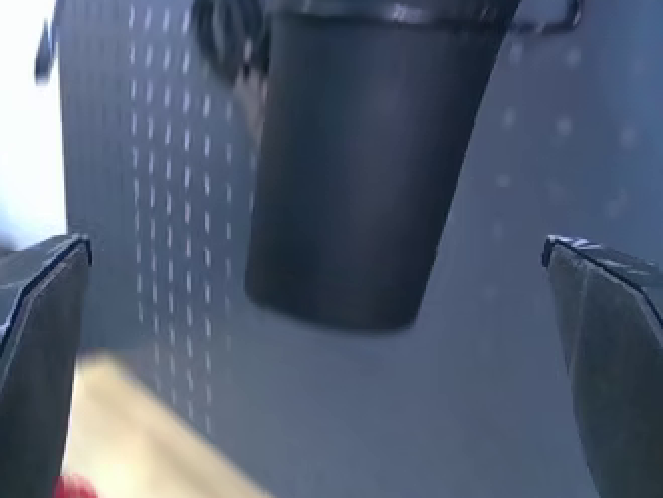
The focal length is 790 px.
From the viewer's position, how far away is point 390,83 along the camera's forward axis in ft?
0.764

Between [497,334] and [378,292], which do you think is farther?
[497,334]

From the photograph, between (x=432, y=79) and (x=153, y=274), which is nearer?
(x=432, y=79)

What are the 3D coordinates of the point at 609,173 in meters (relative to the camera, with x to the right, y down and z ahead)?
(0.097, -0.027, 0.287)

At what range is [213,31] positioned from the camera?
1.300 ft

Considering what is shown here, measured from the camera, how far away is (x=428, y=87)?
23.5 centimetres

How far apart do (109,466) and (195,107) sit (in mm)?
238

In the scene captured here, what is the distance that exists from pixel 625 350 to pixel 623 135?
7.72 inches

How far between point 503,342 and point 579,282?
0.733ft

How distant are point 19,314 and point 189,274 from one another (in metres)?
0.428

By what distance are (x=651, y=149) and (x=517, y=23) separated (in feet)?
0.229

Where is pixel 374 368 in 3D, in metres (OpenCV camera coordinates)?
(0.021, 0.058, 0.396)

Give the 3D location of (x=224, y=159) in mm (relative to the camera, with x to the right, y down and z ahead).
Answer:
(-64, -54, 472)

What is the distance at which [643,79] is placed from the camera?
0.272m

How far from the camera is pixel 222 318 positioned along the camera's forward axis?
0.500 meters

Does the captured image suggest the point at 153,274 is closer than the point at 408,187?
No

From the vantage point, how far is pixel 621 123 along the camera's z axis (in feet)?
0.921

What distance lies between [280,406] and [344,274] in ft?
0.760

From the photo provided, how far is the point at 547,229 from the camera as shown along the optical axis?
30.9 cm

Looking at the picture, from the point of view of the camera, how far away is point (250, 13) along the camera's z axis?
0.376 m

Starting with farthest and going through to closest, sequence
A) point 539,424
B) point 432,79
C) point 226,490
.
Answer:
point 226,490 > point 539,424 > point 432,79

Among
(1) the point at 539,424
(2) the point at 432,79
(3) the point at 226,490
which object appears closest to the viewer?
(2) the point at 432,79

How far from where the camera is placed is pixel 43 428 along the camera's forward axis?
10.0 centimetres
